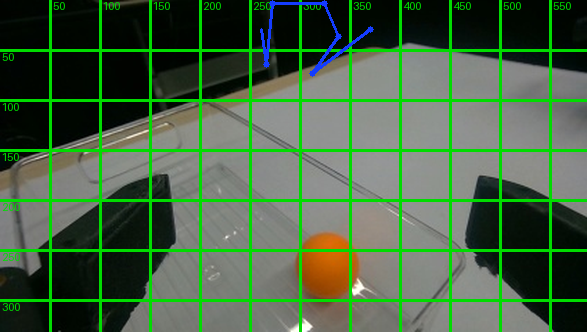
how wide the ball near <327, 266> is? 4.0 cm.
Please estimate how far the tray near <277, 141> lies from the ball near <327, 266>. 9.5 cm.
